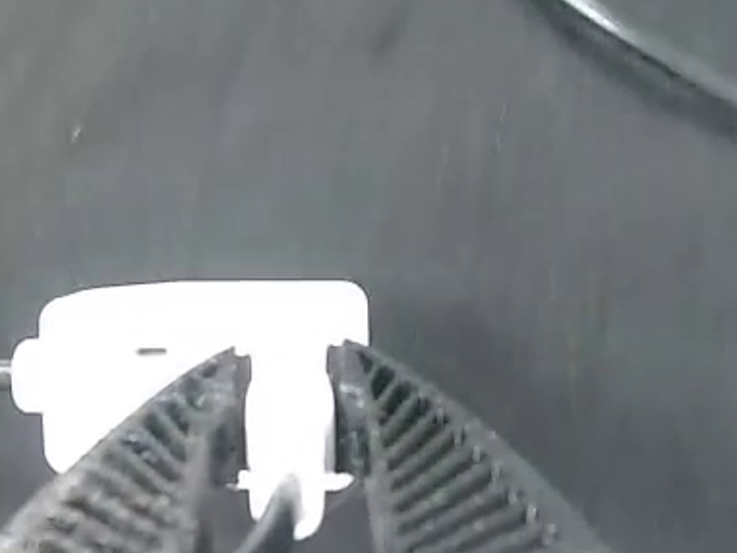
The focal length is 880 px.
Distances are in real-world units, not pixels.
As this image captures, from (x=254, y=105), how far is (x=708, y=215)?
10.1 cm

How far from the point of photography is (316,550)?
169mm

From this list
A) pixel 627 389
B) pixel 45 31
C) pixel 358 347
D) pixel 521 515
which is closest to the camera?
pixel 521 515

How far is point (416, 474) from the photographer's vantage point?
0.104 meters

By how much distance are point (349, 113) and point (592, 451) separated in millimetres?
88

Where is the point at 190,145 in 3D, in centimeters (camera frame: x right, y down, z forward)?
(-3.9, -2.9, 19.2)

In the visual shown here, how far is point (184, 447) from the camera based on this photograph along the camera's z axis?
106mm

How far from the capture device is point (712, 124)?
19.3cm

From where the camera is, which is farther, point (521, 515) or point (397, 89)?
point (397, 89)

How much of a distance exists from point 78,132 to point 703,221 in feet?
0.447

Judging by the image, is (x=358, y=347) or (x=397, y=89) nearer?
(x=358, y=347)

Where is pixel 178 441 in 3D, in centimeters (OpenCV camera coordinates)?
(-2.3, 2.0, 10.7)

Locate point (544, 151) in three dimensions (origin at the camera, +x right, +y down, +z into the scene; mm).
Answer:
(38, -27, 192)

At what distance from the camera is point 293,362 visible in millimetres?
133

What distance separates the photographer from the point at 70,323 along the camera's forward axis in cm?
14.3

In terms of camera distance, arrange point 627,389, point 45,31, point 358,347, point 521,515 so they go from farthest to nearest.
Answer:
1. point 45,31
2. point 627,389
3. point 358,347
4. point 521,515

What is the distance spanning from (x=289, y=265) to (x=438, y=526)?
98mm

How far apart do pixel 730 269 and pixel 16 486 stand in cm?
15.1

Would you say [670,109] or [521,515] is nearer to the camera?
[521,515]

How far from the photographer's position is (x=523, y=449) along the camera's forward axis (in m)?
0.175

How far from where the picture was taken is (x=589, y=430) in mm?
176

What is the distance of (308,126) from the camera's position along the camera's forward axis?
0.193 meters

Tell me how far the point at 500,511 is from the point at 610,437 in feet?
0.284
